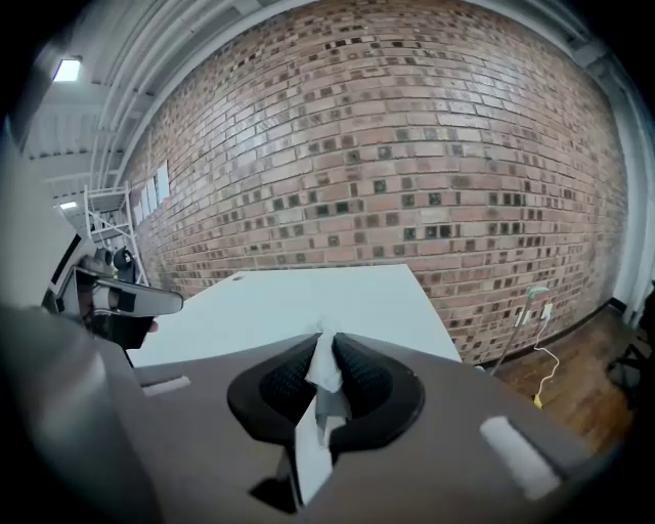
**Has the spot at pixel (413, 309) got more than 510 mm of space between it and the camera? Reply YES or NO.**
NO

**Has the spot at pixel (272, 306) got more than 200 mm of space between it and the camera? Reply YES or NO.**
YES

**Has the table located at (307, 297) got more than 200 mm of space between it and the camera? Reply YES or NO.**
YES

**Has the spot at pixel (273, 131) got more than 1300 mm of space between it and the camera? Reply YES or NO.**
NO

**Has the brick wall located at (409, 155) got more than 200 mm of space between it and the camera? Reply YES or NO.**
YES

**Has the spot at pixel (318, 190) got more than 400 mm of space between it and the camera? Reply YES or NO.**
YES

